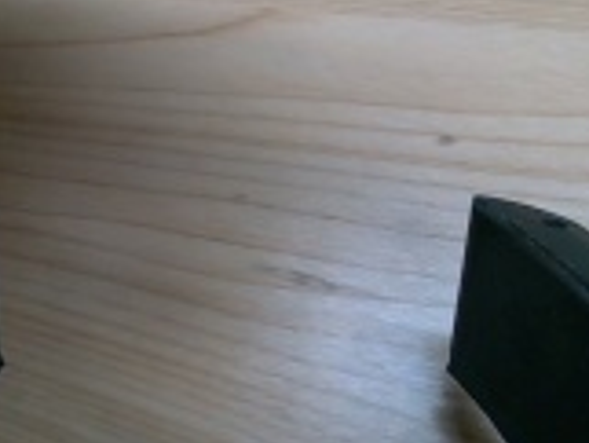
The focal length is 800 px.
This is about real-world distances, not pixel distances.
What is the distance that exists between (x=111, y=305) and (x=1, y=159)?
38mm

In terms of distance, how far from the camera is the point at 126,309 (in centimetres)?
12.6

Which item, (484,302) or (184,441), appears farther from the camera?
(184,441)

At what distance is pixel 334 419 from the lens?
0.383 feet

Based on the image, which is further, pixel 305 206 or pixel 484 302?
pixel 305 206

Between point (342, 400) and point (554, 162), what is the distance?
2.06 inches

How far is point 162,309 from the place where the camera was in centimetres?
12.5

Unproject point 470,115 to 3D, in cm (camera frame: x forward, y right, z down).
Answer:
(14.1, 2.9, -1.8)

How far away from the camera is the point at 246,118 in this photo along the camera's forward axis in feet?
0.468

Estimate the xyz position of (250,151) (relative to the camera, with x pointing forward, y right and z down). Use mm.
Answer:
(139, -8, -12)

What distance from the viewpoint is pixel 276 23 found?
15.4 cm

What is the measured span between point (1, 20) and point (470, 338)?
4.52 inches

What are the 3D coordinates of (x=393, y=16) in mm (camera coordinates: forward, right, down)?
(153, 18, -38)

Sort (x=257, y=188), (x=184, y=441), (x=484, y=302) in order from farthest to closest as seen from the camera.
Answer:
(x=257, y=188)
(x=184, y=441)
(x=484, y=302)

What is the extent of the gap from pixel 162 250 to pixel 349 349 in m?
0.034

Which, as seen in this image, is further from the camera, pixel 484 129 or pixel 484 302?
pixel 484 129

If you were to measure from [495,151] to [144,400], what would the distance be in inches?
2.74

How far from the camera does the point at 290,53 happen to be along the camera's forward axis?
0.491 feet

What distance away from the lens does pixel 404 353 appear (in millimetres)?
121

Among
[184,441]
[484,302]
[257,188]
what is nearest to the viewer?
[484,302]

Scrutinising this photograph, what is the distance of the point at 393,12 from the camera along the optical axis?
0.503ft

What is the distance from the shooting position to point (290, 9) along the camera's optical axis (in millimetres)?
155

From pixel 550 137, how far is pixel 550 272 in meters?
0.062
